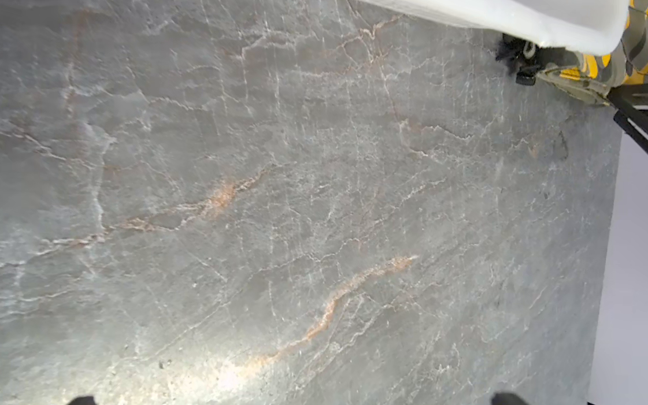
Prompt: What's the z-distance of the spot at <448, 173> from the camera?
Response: 351 millimetres

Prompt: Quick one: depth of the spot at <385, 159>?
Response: 296 millimetres

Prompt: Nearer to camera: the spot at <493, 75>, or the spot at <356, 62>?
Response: the spot at <356, 62>

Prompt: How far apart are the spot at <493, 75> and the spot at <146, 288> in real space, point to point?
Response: 349 millimetres

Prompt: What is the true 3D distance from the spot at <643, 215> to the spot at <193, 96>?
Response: 770 millimetres

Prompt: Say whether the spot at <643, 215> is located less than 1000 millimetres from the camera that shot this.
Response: yes

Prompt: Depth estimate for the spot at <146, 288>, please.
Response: 188 millimetres

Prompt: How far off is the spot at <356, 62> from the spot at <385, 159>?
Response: 69 millimetres

